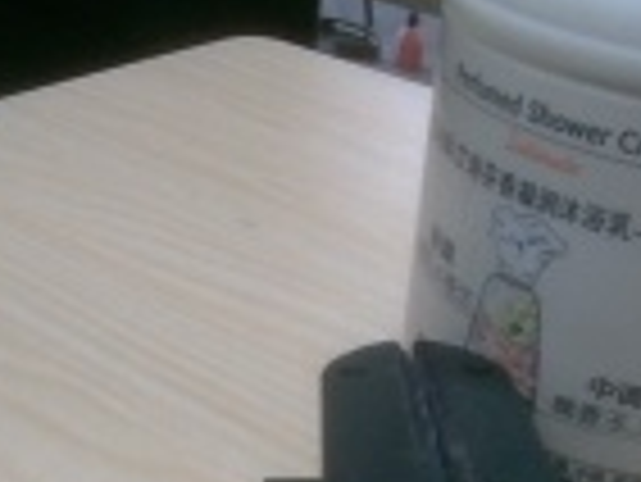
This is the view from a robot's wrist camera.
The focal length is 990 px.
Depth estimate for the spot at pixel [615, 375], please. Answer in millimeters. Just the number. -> 91
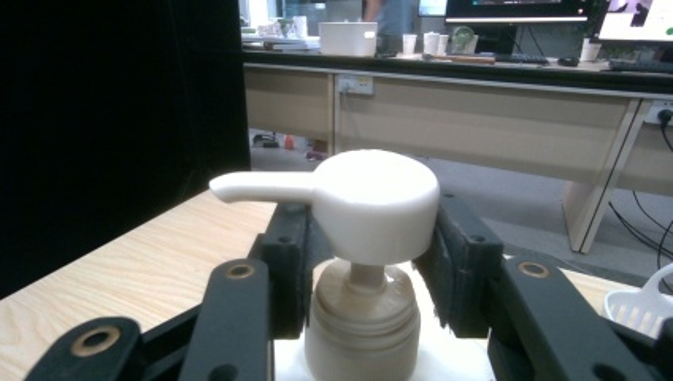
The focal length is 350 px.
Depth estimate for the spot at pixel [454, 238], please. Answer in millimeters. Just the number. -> 80
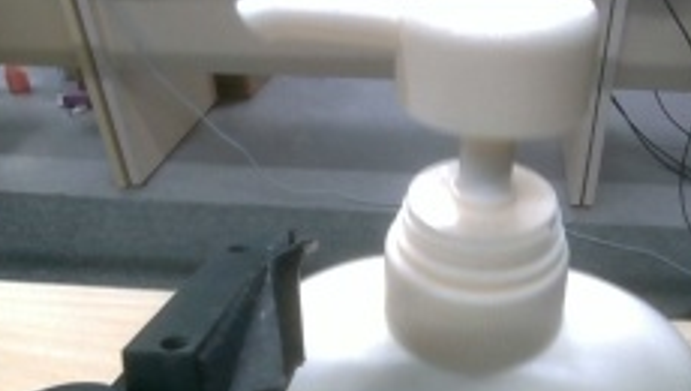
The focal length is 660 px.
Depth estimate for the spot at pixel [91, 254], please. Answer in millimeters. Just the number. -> 1598
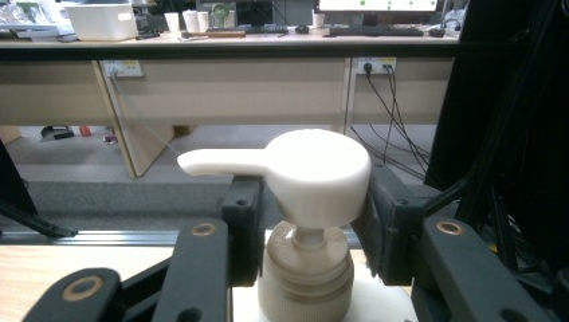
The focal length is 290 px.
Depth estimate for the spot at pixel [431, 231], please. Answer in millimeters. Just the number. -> 68
